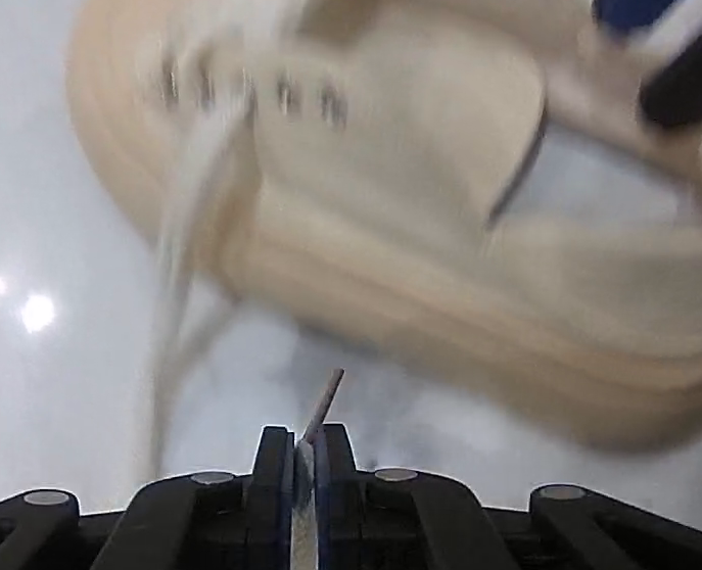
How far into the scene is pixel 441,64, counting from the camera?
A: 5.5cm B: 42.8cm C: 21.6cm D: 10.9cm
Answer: C
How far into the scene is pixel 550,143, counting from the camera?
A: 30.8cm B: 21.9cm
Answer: B
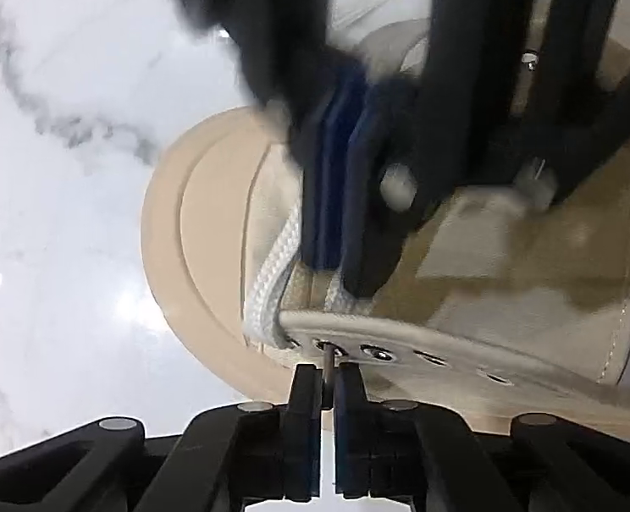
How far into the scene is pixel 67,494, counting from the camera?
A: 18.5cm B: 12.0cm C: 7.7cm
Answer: C
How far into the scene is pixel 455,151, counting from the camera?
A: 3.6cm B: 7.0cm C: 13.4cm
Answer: B
